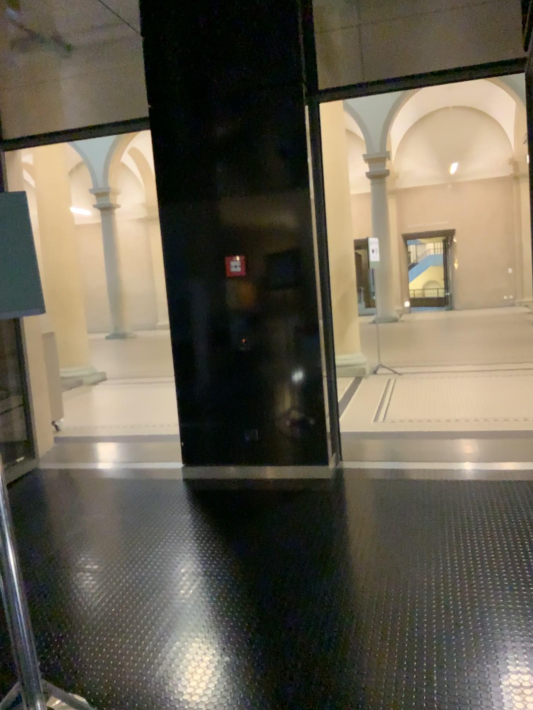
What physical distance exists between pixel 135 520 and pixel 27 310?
2009mm

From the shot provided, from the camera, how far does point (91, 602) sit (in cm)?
290

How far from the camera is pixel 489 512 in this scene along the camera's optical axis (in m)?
3.52

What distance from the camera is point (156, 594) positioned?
9.64ft

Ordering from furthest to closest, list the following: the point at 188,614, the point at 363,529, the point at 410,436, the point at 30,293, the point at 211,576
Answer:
1. the point at 410,436
2. the point at 363,529
3. the point at 211,576
4. the point at 188,614
5. the point at 30,293

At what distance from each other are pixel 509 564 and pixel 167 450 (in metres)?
2.75

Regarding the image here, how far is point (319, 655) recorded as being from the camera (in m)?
2.40

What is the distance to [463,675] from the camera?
2.24 m

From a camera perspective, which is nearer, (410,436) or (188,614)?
(188,614)

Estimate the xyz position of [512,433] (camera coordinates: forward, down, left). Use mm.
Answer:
(4641, 579, -1821)

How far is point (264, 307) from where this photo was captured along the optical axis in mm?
4205

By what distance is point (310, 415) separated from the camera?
424 cm

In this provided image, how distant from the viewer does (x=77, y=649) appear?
2554mm

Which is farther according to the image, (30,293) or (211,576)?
(211,576)

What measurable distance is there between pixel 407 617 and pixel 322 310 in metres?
2.07

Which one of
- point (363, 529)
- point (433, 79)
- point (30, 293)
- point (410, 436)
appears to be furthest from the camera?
point (410, 436)

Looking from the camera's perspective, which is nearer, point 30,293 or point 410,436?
point 30,293

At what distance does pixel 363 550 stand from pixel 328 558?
20 cm

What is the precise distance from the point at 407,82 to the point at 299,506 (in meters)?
2.86

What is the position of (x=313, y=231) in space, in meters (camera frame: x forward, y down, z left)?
(4.21, -0.83, -0.32)

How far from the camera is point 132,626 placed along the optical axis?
269 cm

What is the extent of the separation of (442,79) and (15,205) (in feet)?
10.2

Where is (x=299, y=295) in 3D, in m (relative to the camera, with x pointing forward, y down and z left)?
(4.14, -0.39, -0.22)
